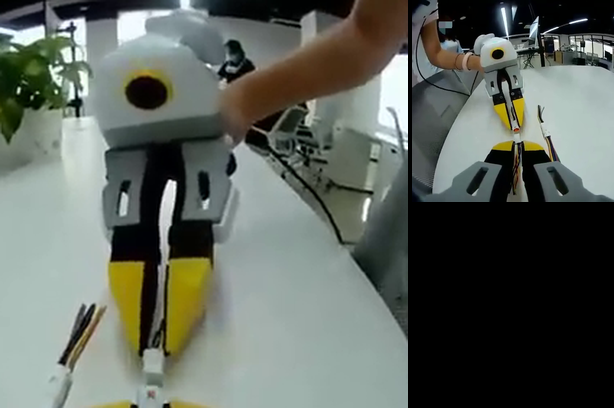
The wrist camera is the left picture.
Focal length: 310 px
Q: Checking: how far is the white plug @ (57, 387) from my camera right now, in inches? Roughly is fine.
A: I'd say 5 inches.
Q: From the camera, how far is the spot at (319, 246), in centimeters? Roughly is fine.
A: The camera is 31 centimeters from the spot at (319, 246).
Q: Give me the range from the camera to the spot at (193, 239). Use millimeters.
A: Looks like 178 millimeters.
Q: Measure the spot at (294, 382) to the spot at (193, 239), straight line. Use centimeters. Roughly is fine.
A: Roughly 10 centimeters in a straight line.
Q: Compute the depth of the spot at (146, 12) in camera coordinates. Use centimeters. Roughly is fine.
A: The camera is 443 centimeters from the spot at (146, 12).
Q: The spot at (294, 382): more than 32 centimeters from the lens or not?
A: no
